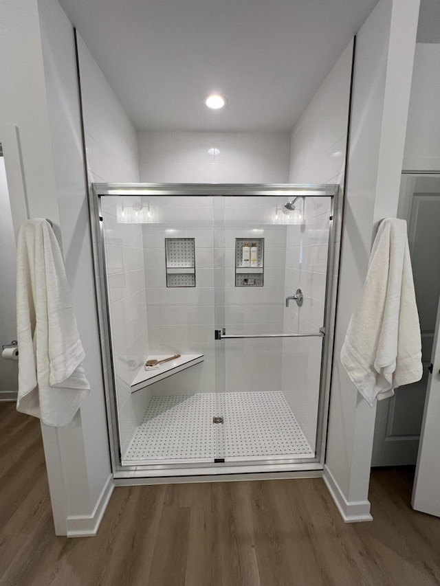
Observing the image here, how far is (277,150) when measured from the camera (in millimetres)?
2238

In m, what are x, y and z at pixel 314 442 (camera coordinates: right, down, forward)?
(0.69, 1.09, 1.67)

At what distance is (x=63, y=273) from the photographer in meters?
1.01

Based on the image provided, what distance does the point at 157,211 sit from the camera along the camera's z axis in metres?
1.96

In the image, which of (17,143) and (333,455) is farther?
(333,455)

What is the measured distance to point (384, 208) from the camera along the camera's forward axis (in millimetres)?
1096

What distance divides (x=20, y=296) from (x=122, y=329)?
0.79 m

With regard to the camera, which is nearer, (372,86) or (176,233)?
(372,86)

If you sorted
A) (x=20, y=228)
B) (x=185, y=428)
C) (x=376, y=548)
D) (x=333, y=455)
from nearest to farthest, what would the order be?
(x=20, y=228)
(x=376, y=548)
(x=333, y=455)
(x=185, y=428)

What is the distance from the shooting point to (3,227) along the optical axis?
2.16 metres

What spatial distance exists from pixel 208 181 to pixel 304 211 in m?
1.04

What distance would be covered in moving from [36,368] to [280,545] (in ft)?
4.89

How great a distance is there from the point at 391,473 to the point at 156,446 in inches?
66.5

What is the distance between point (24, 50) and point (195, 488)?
2421mm

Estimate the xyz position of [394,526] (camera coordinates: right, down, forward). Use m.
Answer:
(0.97, 1.29, 1.27)

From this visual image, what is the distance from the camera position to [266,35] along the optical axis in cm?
121

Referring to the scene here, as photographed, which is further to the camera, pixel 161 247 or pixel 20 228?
pixel 161 247

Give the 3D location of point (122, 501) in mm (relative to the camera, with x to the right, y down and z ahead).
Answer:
(-604, 1292, 1425)

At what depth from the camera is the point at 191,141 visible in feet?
7.16

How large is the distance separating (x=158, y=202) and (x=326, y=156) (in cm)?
129

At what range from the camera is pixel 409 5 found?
97 centimetres

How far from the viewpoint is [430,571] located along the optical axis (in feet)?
3.55

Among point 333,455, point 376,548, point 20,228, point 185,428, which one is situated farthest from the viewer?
point 185,428
